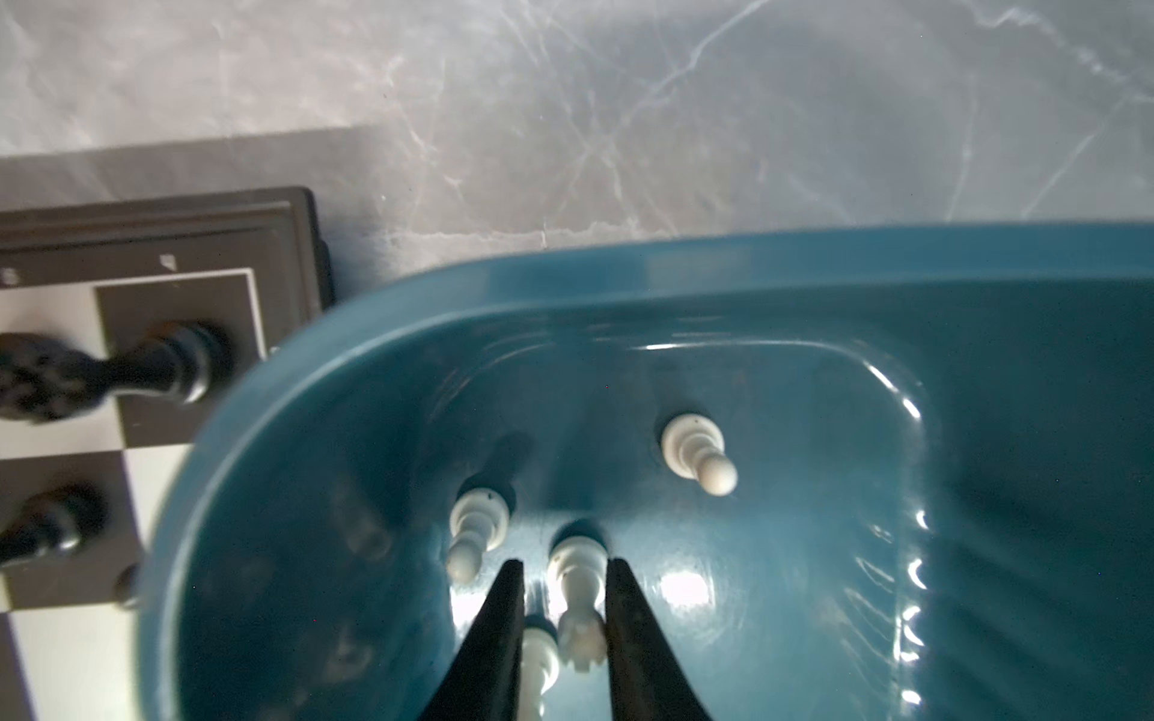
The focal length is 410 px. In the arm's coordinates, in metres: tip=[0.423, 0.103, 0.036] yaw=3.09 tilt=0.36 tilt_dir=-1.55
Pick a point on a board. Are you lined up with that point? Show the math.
Board: pixel (110, 268)
Where the gripper would land: (561, 536)
Gap right in the picture ≈ -0.099 m
Gap up in the picture ≈ 0.068 m
Picture right, in the arm's axes = (cos(yaw), sin(yaw)) = (cos(3.09), sin(3.09)) = (-0.999, 0.052)
Picture up, in the arm's axes = (-sin(yaw), cos(yaw)) = (-0.052, -0.999)
Move = gap right · picture right + gap up · picture up = -0.099 · (-0.999, 0.052) + 0.068 · (-0.052, -0.999) = (0.095, -0.073) m
Target = tip + move = (0.423, 0.103) + (0.095, -0.073) = (0.518, 0.030) m
Distance to move = √(0.095² + (-0.073)²) = 0.120 m
Lined up (within 0.02 m)? 0.120 ≥ 0.02, so no
